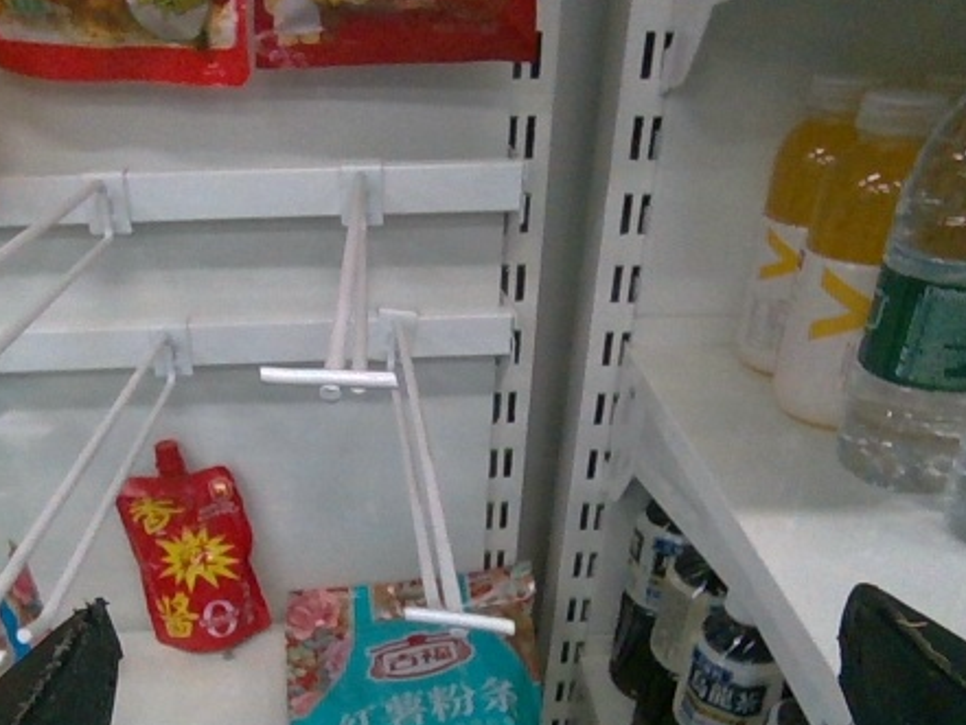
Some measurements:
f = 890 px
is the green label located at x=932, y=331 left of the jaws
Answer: no
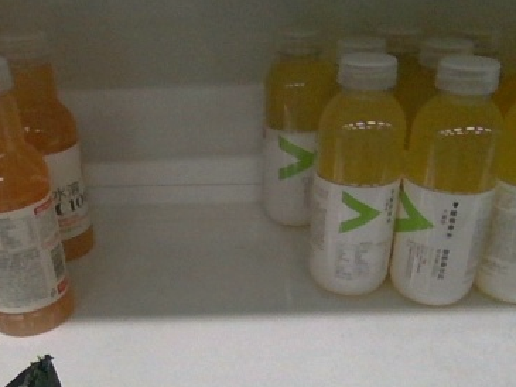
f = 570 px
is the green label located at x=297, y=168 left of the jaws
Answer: no
